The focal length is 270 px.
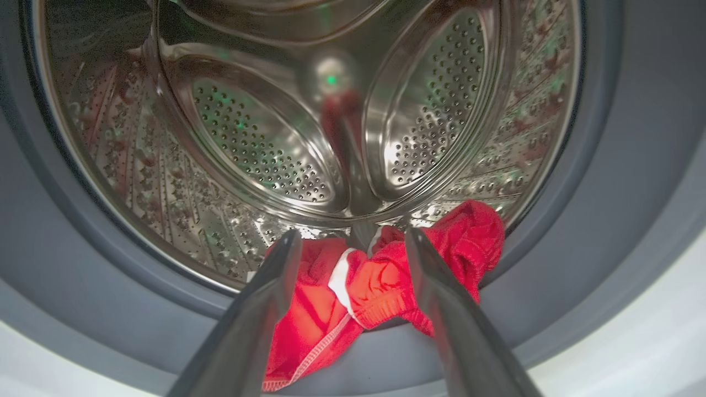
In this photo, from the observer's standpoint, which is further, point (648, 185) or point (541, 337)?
point (541, 337)

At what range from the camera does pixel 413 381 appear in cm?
17.0

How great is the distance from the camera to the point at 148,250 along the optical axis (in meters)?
0.201

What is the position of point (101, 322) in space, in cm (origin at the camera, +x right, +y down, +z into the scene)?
(-14.6, 6.3, 14.7)

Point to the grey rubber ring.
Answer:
(618, 192)

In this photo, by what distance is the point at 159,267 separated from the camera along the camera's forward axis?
20.0 cm

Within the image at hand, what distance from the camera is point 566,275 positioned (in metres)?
0.127

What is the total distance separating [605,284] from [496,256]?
0.056 meters

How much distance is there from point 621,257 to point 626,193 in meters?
0.026

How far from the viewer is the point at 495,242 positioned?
0.162m

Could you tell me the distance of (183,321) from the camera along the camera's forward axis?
18.1 cm

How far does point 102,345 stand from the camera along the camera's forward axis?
0.141 m

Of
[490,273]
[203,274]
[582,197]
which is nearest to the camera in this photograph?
[582,197]

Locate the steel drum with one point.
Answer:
[259, 143]

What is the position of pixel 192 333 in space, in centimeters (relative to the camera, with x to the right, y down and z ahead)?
(-11.0, 8.2, 17.9)

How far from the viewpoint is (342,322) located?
7.21 inches

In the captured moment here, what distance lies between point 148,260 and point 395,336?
0.627 feet

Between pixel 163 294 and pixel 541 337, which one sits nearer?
pixel 541 337

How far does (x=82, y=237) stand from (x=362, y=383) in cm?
20.4
